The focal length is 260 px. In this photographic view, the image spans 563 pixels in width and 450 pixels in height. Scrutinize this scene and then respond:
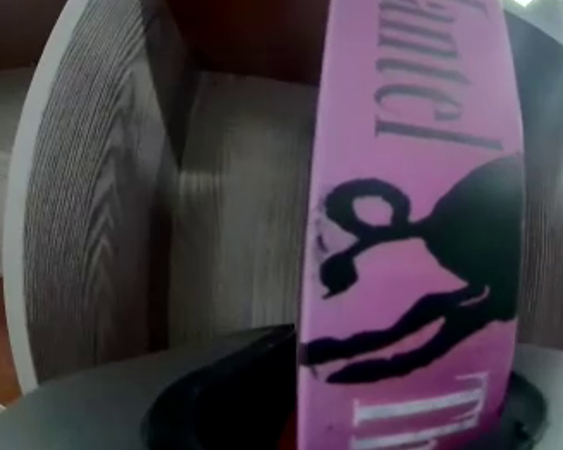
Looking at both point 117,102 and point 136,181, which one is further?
point 136,181

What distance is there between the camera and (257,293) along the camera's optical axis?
210mm

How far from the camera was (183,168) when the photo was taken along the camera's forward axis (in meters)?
0.206

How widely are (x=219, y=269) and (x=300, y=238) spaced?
0.068 metres

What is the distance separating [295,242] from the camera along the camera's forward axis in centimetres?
20.8

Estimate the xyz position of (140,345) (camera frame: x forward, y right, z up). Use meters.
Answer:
(0.166, -0.095, -0.080)

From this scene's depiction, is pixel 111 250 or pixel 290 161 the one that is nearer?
pixel 111 250

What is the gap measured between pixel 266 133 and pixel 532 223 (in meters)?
0.209

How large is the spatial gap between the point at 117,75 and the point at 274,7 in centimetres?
8.9

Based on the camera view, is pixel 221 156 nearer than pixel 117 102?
No

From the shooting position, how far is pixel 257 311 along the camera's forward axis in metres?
0.210

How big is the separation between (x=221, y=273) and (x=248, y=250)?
28mm

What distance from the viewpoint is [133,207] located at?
15.2 centimetres

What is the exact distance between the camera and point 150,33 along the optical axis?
0.122 m

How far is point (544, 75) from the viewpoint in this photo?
3.66 inches

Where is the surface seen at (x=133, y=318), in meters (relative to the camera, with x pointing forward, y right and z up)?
(0.158, -0.093, -0.058)

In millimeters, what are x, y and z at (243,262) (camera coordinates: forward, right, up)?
(209, -30, -30)

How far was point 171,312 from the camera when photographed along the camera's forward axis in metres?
0.209

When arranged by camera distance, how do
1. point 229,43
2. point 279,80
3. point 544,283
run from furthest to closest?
point 279,80 → point 229,43 → point 544,283

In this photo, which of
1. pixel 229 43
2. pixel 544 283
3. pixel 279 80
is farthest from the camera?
pixel 279 80

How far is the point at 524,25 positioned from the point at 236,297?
26.4cm

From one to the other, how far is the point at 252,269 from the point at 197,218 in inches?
2.30

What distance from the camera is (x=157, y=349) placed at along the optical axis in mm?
193
